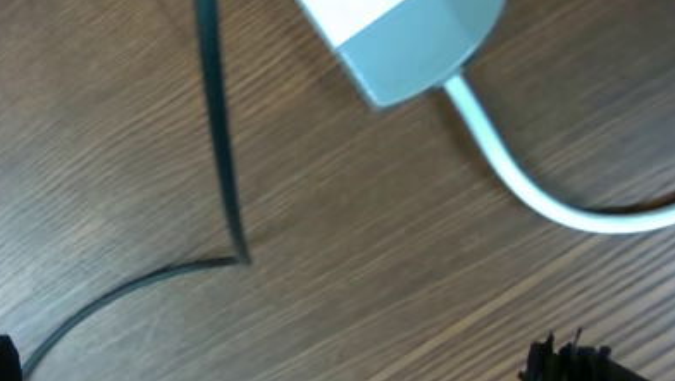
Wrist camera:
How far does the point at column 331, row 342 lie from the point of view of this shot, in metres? ~0.250 metres
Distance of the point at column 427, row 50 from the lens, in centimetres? ~21.0 centimetres
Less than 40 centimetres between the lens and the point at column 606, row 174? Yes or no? yes
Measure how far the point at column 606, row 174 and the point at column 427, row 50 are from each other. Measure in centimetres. ~9.5 centimetres
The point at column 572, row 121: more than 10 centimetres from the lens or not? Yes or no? yes
